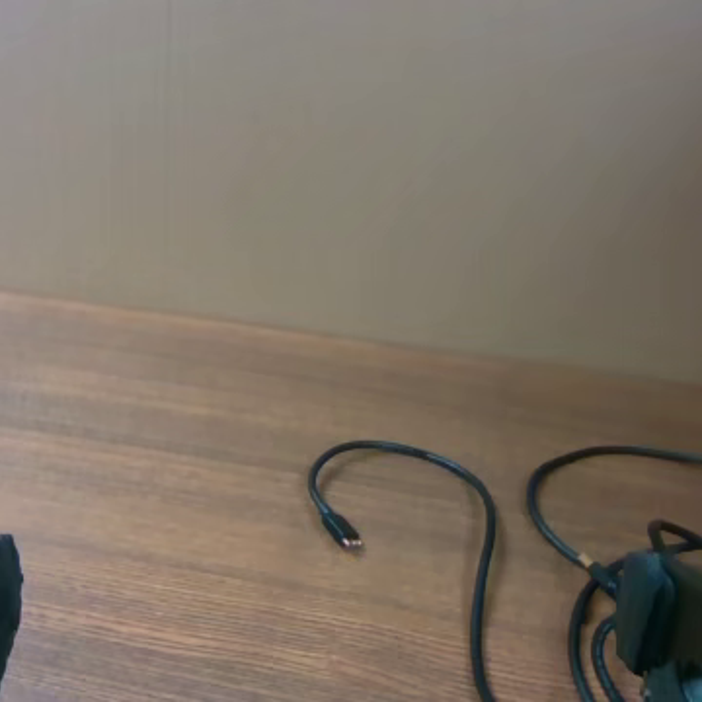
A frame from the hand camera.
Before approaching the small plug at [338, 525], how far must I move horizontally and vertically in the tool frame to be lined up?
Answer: right: 4 millimetres, down: 182 millimetres
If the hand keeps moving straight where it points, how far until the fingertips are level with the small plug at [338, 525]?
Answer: 229 millimetres
